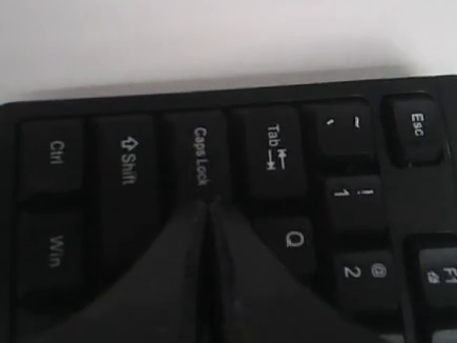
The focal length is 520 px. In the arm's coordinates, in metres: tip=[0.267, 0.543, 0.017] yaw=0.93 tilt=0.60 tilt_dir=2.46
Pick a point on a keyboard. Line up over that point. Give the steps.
Keyboard: pixel (361, 181)
Spot straight below the gripper: (201, 261)
Offset right in the image ~ 0.038 m
Offset up in the image ~ 0.021 m
Image right, in the arm's axes = (cos(yaw), sin(yaw)) = (cos(0.93), sin(0.93)) = (0.598, 0.802)
Image up, in the arm's axes = (-sin(yaw), cos(yaw)) = (-0.802, 0.598)
Move = offset right * image right + offset up * image up = 0.038 * (0.598, 0.802) + 0.021 * (-0.802, 0.598) = (0.006, 0.043) m
Goal = tip + move = (0.267, 0.543) + (0.006, 0.043) = (0.273, 0.586) m
Length of the move = sqrt(0.006**2 + 0.043**2) = 0.043 m
Lined up to begin with (within 0.02 m)? 0.043 >= 0.02, so no
